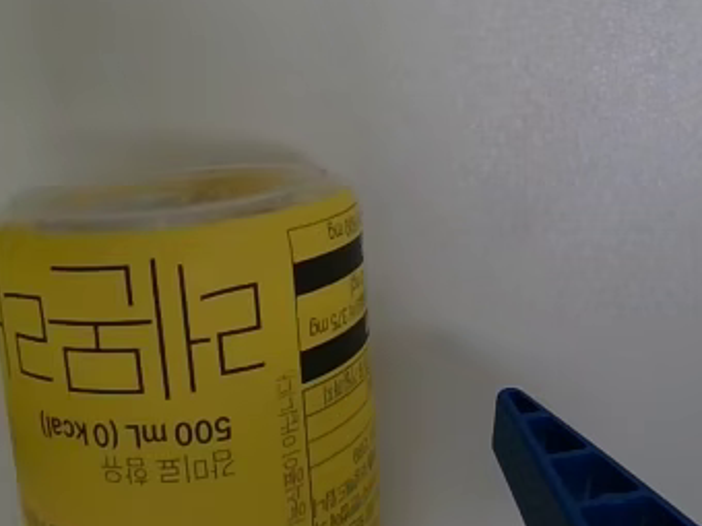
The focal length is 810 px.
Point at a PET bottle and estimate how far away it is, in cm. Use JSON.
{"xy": [197, 496], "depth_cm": 11.5}
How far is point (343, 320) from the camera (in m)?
0.124
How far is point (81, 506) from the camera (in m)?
0.120
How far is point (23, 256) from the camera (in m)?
0.118
